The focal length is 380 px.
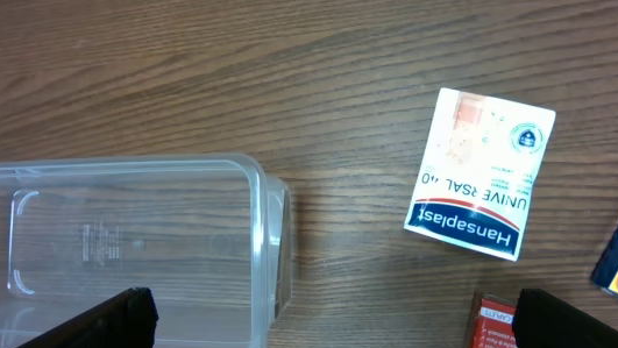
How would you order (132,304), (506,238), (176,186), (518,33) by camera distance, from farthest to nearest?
(176,186) > (518,33) > (506,238) > (132,304)

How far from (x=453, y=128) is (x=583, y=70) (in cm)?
11.9

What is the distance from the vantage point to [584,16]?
27.9 centimetres

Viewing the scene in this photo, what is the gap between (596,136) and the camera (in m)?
0.271

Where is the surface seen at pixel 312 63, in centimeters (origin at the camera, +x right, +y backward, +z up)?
(0.4, -33.3, 9.7)

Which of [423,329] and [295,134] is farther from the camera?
[295,134]

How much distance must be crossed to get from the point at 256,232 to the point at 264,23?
20.9 centimetres

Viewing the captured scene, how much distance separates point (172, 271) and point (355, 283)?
0.551 feet

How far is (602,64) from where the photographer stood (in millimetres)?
273

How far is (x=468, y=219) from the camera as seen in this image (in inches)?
10.04

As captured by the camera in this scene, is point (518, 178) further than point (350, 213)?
No

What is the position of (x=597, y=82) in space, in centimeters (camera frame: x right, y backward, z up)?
(22.1, -27.4, 7.0)

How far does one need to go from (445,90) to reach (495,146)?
0.175 ft

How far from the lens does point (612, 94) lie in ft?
0.887

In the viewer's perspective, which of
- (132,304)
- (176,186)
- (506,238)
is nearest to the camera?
(132,304)

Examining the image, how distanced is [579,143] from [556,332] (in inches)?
10.19

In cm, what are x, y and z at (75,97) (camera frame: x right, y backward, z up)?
(-23.7, -39.3, 7.8)

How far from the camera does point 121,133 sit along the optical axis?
37.6 centimetres

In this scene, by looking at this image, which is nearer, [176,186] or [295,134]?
[295,134]

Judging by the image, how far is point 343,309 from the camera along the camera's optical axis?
1.020ft

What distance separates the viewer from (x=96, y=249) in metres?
0.374

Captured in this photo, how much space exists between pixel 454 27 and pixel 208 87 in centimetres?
22.3

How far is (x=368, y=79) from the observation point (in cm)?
31.9
